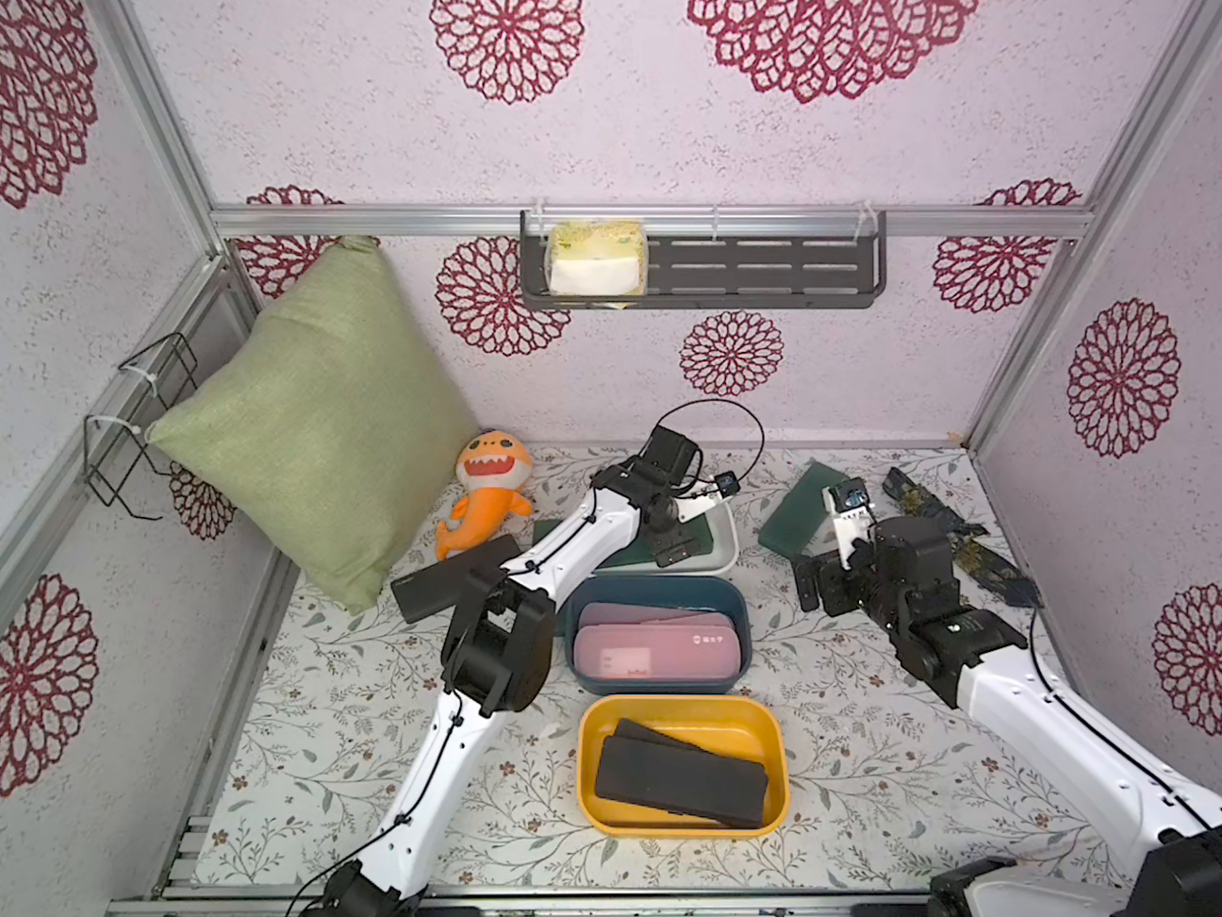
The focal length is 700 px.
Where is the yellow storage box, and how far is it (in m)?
(651, 765), 0.834 m
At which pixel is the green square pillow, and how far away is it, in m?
(325, 412), 0.593 m
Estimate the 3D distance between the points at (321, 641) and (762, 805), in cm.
63.5
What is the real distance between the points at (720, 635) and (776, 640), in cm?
12.1
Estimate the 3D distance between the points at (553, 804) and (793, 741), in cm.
31.7
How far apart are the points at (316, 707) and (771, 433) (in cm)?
86.5
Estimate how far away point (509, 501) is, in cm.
109.8
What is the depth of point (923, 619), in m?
0.64
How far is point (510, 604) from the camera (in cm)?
68.6
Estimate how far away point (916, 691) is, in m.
0.95
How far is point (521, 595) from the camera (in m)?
0.67
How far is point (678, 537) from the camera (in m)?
0.97
